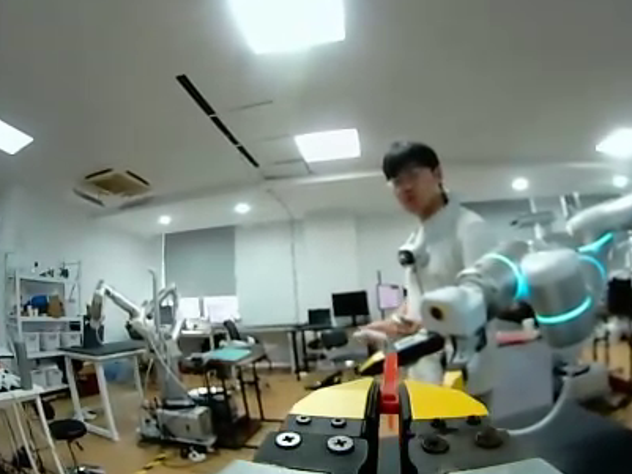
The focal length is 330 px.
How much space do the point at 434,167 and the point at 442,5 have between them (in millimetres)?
1245

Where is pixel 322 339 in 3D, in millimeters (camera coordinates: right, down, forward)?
(35, 956, 3043)

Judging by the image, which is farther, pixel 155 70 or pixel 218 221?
pixel 218 221

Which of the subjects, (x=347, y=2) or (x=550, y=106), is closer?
(x=347, y=2)

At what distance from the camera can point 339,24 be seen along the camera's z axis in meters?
1.58

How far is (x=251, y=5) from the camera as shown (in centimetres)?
139.1

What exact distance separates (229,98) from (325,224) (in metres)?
2.99

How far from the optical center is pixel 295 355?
4637mm

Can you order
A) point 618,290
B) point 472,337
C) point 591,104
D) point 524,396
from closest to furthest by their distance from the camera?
point 472,337 → point 524,396 → point 618,290 → point 591,104

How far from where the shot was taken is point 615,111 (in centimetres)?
217.2

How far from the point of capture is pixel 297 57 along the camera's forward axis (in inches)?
76.84

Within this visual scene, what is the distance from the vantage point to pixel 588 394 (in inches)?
62.67

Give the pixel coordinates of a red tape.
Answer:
(390, 380)

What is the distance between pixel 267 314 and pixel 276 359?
71.9 centimetres

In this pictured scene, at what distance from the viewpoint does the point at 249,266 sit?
5.19 m

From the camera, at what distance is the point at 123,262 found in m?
4.86

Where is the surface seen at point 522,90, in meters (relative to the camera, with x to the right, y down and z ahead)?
(1.630, -1.242, 2.171)

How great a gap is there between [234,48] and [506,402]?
261.4cm
